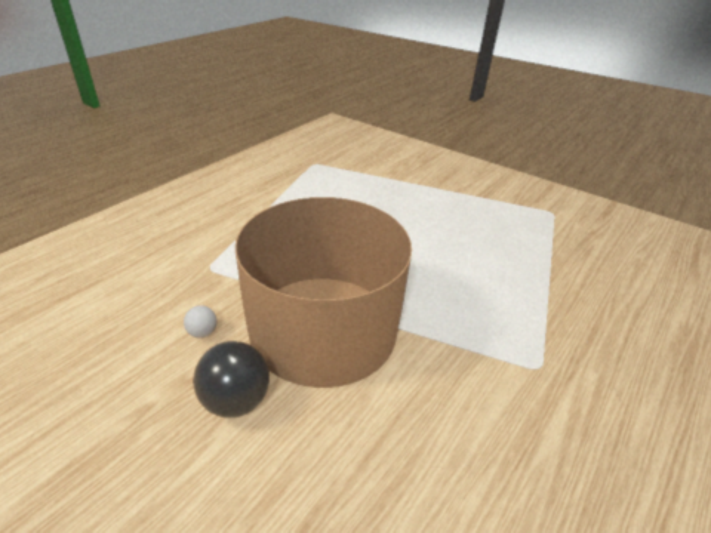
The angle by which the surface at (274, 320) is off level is 90 deg.
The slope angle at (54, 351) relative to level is 0 deg.
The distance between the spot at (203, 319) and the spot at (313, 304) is 15.4 cm.
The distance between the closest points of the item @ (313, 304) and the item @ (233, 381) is 0.9 cm.
